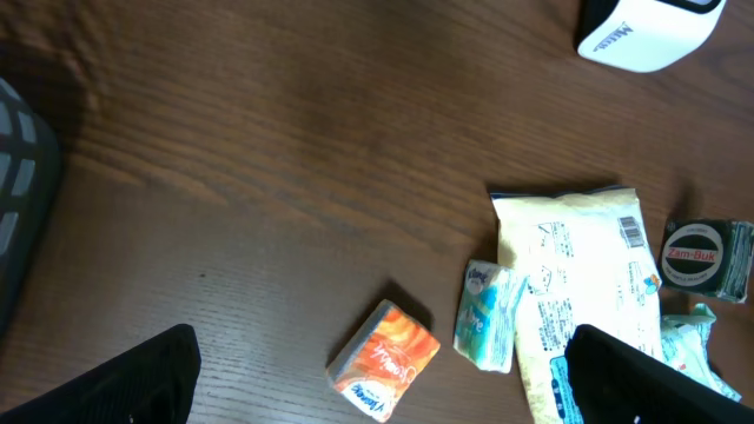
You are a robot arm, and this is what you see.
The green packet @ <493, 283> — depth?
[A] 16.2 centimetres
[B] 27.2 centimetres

B

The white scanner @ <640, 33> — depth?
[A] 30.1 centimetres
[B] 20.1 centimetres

A

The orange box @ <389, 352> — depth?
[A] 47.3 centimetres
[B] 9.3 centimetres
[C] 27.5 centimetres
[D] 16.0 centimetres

C

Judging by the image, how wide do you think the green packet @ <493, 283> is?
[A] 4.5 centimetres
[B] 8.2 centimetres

A

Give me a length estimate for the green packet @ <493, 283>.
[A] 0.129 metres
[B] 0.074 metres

B

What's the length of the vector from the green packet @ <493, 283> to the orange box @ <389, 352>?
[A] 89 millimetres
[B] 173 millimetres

A

